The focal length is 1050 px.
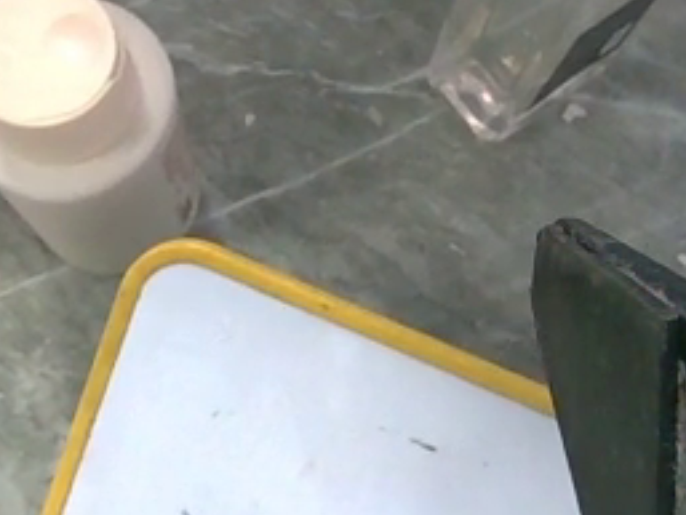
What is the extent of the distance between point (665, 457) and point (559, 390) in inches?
1.40

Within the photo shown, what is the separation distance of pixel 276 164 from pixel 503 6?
138mm

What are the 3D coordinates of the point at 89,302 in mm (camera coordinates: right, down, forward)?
(-104, 18, 432)

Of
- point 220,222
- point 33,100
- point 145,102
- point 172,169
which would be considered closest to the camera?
point 33,100

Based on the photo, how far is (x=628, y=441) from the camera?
0.116 m

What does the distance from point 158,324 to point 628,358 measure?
0.205 m

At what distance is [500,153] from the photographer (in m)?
0.456

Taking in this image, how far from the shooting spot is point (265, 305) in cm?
29.6

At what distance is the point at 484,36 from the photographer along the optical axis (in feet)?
1.234

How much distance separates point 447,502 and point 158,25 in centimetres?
25.4

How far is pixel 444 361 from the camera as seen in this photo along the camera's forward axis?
0.294m

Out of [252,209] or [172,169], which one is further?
[252,209]

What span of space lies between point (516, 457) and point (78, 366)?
7.82 inches

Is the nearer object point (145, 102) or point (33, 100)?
point (33, 100)

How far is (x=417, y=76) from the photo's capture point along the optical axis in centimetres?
46.2

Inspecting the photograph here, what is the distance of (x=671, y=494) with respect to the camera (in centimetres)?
10.5

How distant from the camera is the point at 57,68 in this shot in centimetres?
29.0

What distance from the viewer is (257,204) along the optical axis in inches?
17.52

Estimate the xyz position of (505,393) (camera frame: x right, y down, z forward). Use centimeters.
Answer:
(4.3, 3.6, 29.4)

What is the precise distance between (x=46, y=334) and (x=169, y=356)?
0.142 meters

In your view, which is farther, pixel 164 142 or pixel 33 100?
pixel 164 142

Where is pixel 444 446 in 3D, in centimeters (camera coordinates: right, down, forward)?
(2.7, 5.1, 30.2)

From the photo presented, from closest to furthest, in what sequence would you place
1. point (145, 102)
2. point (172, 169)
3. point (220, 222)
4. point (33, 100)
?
point (33, 100), point (145, 102), point (172, 169), point (220, 222)
